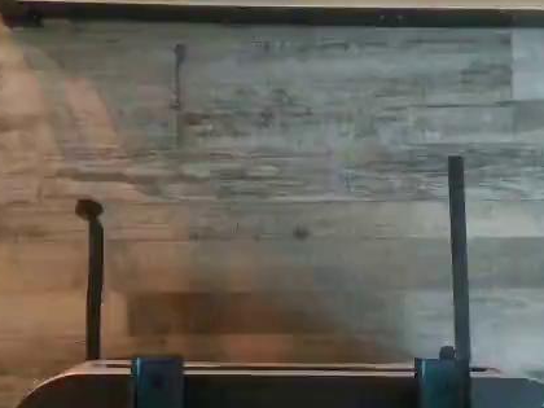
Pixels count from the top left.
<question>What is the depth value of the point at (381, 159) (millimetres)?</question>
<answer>999</answer>
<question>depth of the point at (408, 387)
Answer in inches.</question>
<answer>25.5</answer>
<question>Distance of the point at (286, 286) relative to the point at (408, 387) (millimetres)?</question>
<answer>352</answer>
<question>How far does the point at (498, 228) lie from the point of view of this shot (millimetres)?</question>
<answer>994</answer>
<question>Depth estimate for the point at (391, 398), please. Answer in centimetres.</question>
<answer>64.9</answer>
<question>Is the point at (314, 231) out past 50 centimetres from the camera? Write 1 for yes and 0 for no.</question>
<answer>1</answer>
